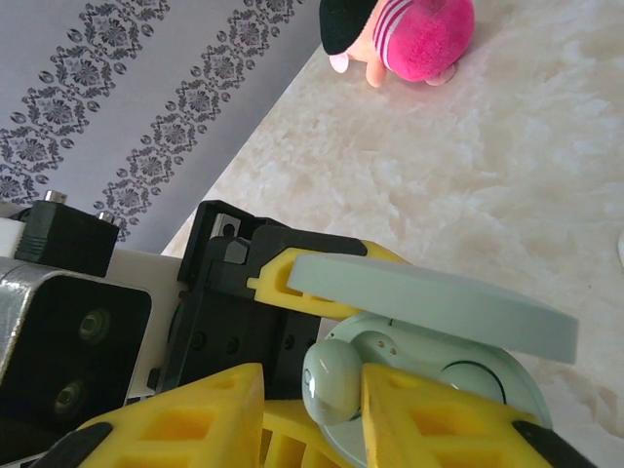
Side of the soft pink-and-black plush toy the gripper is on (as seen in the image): left
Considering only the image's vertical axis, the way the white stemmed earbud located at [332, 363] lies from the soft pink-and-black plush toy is down.
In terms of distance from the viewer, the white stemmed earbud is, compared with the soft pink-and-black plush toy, closer.
